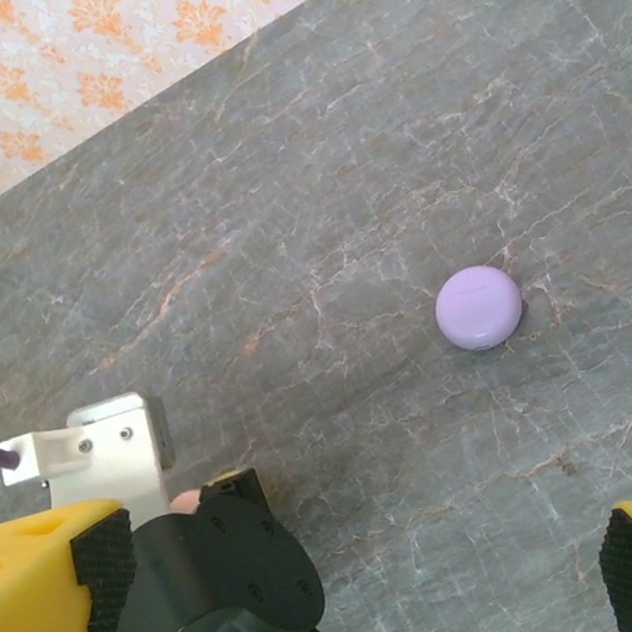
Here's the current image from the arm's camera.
How wide should I open the fingers to get around the lilac case, in inches?

Approx. 1.9 in.

So how far away from us is the lilac case in this picture, in inches?

Approx. 12.0 in.

